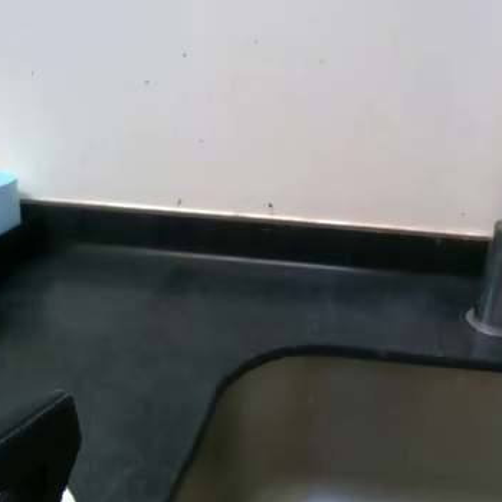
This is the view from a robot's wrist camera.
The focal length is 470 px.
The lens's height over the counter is 23.7 cm.
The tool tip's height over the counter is 16.1 cm.
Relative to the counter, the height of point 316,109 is 15.5 cm.
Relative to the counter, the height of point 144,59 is 19.3 cm.
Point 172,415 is 0.0 cm above the counter.
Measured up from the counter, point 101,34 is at 21.4 cm.
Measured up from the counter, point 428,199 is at 7.4 cm.
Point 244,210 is 4.7 cm above the counter.
